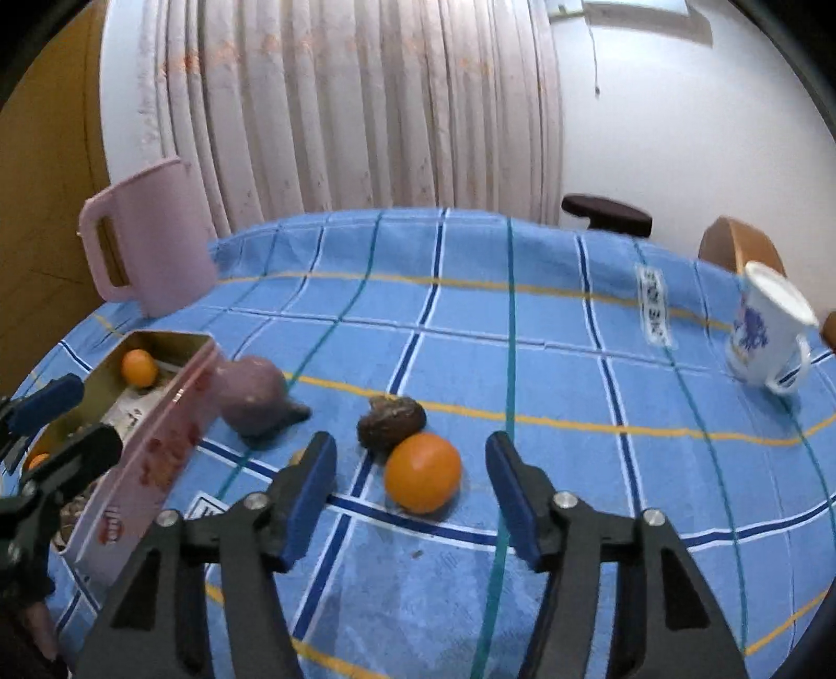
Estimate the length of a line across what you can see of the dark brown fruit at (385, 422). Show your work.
True span ≈ 3.9 cm
Endpoints: (359, 442), (415, 400)
Apparent span = sqrt((415 - 359)^2 + (442 - 400)^2) = 70 px
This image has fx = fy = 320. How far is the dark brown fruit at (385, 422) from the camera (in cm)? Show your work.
Distance = focal length * true span / apparent span = 320 * 3.9 / 70 = 17.8 cm
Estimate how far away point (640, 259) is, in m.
0.26
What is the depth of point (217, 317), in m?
0.33
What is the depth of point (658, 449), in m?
0.15
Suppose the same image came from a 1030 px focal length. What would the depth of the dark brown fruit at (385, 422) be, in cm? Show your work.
Distance = focal length * true span / apparent span = 1030 * 3.9 / 70 = 57.4 cm
